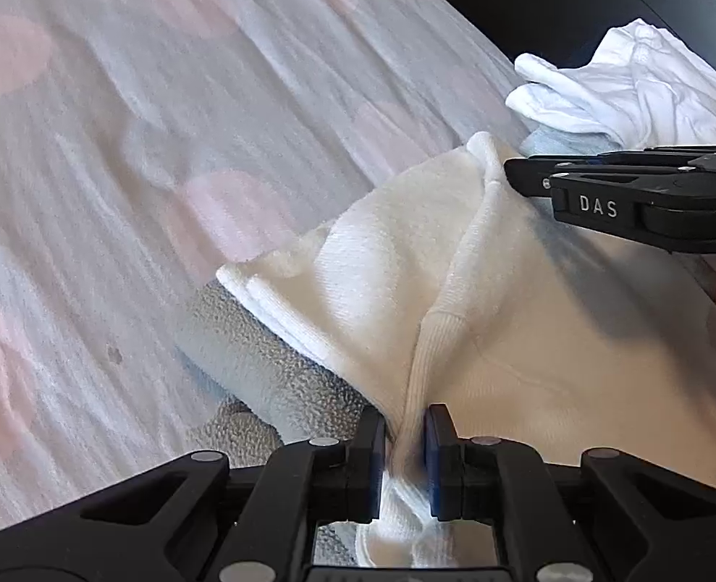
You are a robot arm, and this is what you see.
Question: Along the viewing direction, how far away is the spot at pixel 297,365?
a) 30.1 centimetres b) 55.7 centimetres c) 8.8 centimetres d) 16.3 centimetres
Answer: d

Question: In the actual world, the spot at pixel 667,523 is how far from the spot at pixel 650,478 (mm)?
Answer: 18 millimetres.

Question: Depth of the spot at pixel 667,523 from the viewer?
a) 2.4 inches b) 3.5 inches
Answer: a

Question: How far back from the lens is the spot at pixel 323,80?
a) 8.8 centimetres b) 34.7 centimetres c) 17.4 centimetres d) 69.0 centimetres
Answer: b

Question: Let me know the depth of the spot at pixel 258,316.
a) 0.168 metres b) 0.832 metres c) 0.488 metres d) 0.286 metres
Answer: a

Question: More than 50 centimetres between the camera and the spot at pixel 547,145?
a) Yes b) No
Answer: b

